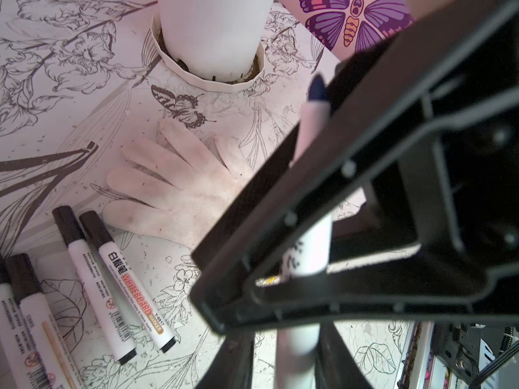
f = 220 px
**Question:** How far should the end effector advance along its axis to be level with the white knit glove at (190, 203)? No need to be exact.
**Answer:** About 0.15 metres.

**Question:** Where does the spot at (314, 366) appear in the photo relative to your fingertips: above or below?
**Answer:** In the photo, the spot at (314, 366) is below the fingertips.

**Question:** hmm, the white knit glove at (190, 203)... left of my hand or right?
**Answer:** Left for the white knit glove at (190, 203).

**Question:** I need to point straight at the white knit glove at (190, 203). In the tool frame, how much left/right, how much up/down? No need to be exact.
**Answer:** You'd move 0.11 metres to the left and 0.03 metres down.

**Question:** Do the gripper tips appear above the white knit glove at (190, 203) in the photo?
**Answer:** No.

